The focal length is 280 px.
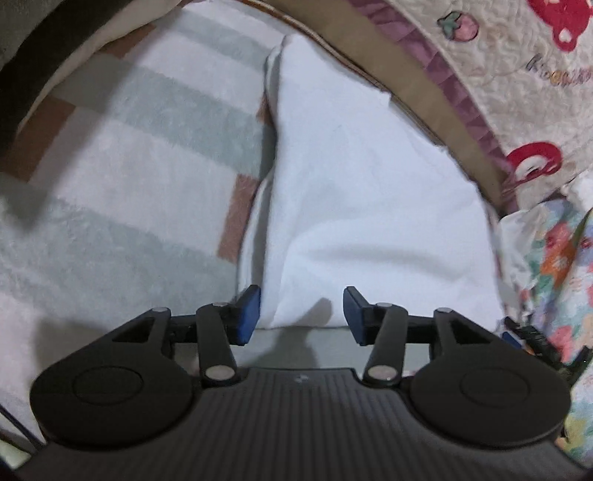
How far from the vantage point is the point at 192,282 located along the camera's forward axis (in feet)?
0.49

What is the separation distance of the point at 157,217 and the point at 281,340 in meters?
0.11

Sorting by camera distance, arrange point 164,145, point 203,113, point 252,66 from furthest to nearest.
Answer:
point 252,66 > point 203,113 > point 164,145

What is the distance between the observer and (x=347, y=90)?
307 mm

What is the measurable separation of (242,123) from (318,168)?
0.07 metres

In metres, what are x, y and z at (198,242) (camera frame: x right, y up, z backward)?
(-0.062, -0.009, -0.162)

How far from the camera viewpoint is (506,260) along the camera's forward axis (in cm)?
62.0

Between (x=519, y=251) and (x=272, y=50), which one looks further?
(x=519, y=251)

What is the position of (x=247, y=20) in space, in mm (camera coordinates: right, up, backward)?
(-69, 275, -285)

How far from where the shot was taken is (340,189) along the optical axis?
0.22 m

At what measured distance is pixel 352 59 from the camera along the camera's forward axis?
0.42 meters

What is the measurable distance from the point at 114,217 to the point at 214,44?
0.21 metres

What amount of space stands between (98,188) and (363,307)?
15.9 centimetres

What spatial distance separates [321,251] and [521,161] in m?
0.61

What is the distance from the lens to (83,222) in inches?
4.78

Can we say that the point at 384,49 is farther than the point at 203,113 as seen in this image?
Yes

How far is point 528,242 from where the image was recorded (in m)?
0.63

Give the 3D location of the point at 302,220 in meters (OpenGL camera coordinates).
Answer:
(0.002, 0.005, -0.192)

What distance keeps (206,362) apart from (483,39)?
55.7 centimetres

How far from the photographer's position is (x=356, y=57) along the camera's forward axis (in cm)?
41.1

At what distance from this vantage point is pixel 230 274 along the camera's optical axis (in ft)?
0.55

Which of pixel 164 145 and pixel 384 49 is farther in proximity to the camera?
pixel 384 49

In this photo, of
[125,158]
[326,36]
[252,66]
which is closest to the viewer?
[125,158]
